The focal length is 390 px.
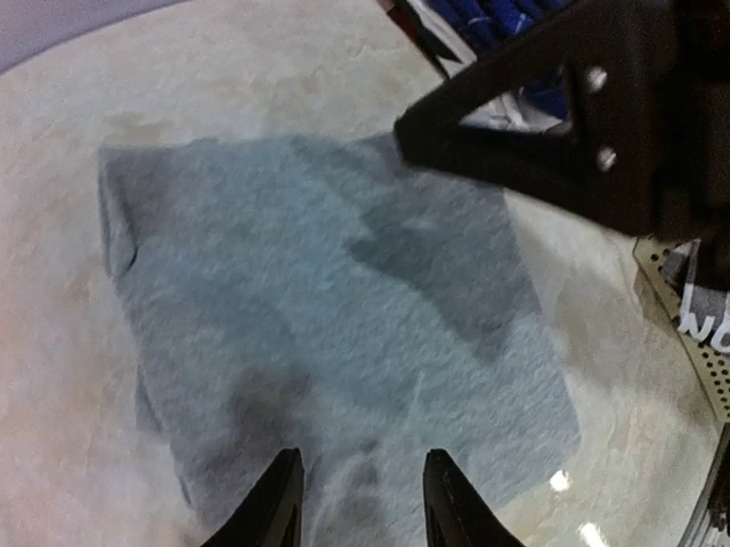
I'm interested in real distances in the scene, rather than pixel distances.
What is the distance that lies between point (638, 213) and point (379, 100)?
22.7 centimetres

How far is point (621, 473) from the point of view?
0.24 m

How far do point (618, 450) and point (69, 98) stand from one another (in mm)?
494

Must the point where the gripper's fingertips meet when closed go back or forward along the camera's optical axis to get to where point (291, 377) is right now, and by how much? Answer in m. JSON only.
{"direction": "forward", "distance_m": 0.076}

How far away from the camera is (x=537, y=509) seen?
210mm

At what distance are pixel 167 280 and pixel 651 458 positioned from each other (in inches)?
15.76

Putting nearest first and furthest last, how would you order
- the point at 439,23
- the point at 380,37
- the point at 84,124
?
the point at 84,124, the point at 439,23, the point at 380,37

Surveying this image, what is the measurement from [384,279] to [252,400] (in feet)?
0.29

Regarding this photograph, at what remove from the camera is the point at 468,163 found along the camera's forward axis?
115 millimetres

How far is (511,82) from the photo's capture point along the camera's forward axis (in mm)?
93

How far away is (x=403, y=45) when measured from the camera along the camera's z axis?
0.31 metres

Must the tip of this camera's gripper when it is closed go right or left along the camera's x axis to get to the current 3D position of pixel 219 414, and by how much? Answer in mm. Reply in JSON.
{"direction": "left", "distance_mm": 62}

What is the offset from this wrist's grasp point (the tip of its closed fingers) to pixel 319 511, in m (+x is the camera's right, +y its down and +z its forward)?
(-0.019, 0.057, 0.058)

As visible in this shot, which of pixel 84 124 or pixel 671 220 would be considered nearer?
pixel 671 220

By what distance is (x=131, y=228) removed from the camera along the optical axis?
0.478ft

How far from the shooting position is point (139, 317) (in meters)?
0.14

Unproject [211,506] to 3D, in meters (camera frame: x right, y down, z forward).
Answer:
(-0.065, 0.104, 0.138)

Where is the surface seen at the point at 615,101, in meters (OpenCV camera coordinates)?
(0.064, -0.042, 0.078)

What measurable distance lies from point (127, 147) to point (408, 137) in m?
0.18

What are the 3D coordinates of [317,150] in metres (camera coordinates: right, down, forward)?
(-0.025, -0.065, 0.208)

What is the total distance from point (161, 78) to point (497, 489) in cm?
33.4

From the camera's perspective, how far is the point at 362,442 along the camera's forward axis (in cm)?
16.9

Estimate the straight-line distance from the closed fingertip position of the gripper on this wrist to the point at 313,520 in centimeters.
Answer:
8.6

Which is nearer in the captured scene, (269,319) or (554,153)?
(554,153)

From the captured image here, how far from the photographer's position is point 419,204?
215mm

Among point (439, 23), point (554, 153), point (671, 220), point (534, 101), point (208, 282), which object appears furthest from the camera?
point (439, 23)

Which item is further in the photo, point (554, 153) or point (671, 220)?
point (554, 153)
